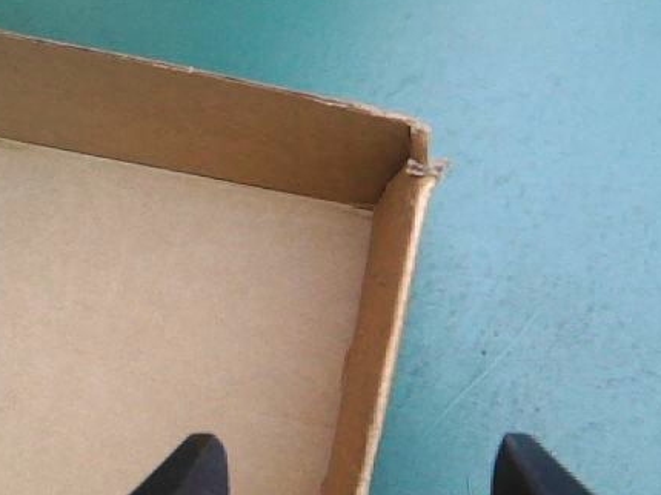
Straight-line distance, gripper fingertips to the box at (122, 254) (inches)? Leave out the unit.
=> 8.4
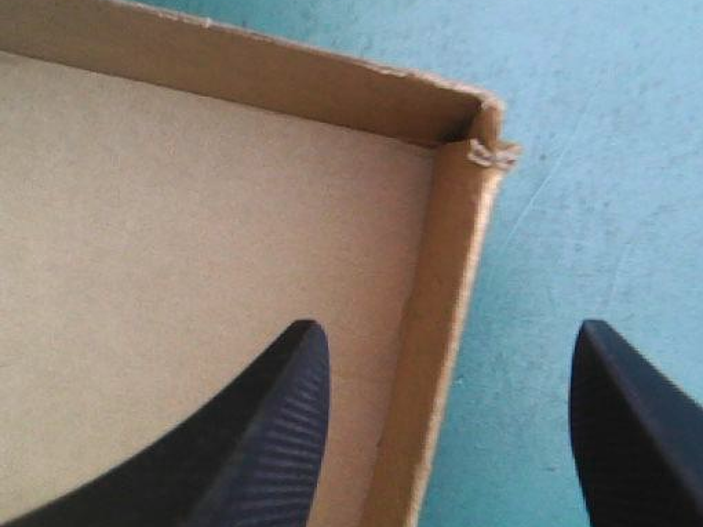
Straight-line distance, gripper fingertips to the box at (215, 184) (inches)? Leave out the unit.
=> 6.6
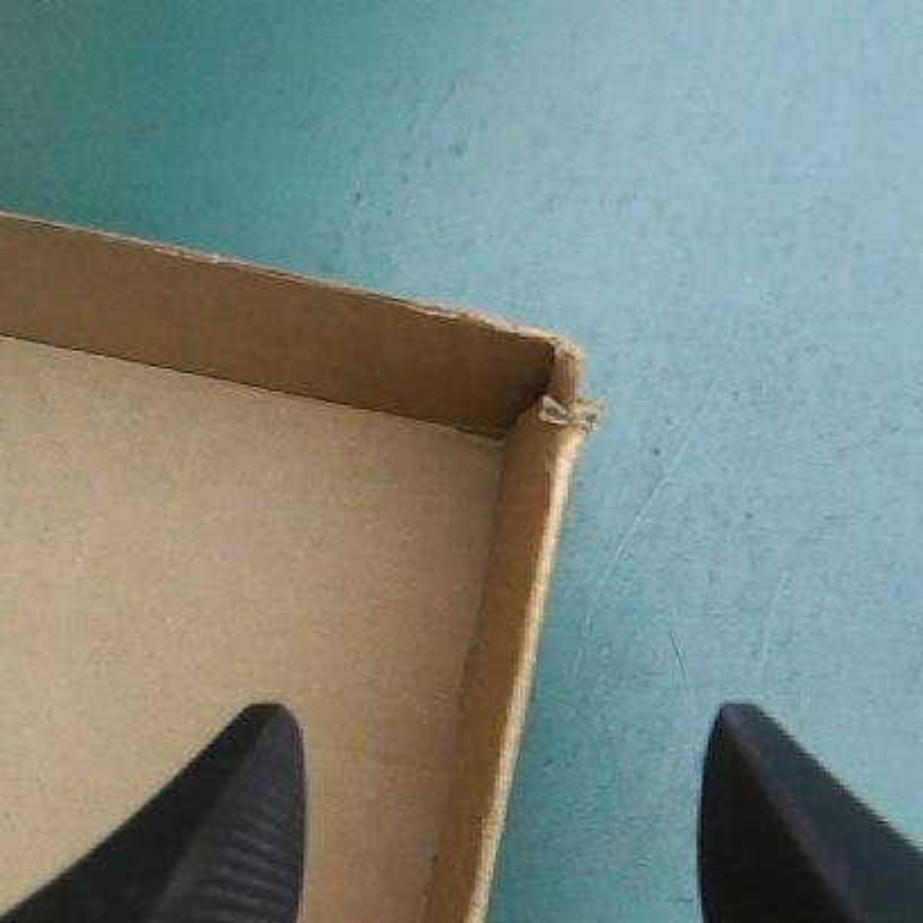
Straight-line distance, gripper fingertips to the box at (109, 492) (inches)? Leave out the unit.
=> 8.5
